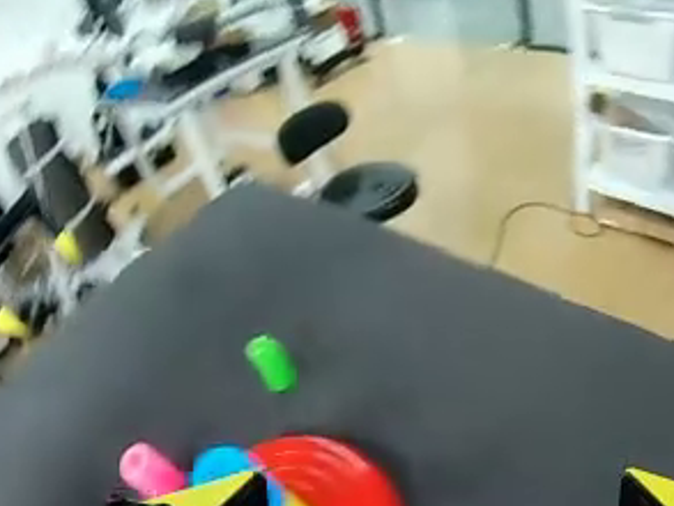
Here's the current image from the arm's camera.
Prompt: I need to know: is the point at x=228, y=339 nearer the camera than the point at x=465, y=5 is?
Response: yes

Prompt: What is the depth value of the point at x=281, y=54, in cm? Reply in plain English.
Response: That's 171 cm.

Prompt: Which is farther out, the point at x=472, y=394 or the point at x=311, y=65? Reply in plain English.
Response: The point at x=311, y=65 is further away.

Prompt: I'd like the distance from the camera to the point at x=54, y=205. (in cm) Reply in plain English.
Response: About 173 cm.

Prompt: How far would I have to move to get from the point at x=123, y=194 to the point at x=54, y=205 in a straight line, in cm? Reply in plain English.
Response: approx 137 cm

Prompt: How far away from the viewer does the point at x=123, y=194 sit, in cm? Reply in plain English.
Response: The point at x=123, y=194 sits about 305 cm away.

